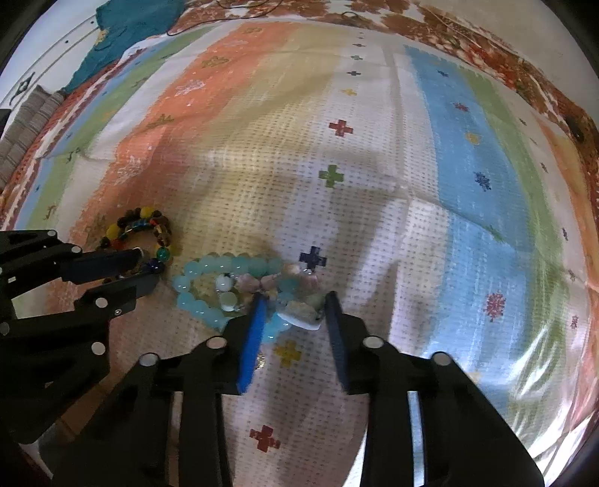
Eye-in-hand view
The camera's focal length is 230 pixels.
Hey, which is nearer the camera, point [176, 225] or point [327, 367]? Point [327, 367] is in front.
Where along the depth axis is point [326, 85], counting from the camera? Somewhere near 19.3 centimetres.
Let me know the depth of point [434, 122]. 17.8 centimetres, roughly.
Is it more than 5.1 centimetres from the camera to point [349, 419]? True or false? true
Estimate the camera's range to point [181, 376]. Somewhere near 6.1 centimetres.
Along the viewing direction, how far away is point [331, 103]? 18.1 centimetres.
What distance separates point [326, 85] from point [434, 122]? I get 11.5 centimetres.
